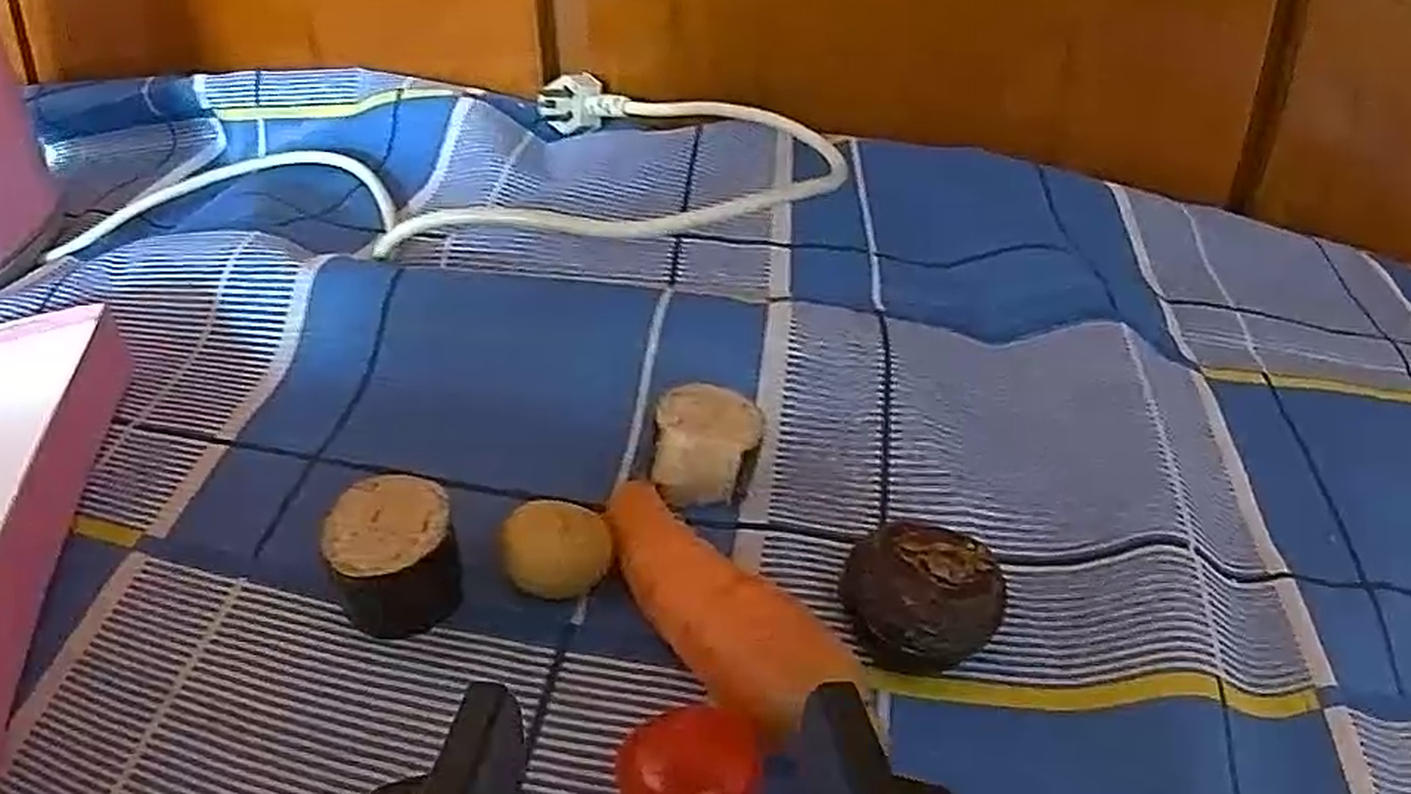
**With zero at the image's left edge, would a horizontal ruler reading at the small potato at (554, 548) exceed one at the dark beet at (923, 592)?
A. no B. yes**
A

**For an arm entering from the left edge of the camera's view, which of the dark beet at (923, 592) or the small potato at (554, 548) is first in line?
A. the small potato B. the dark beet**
A

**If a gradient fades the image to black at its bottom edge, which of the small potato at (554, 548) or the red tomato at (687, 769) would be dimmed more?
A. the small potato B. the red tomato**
B

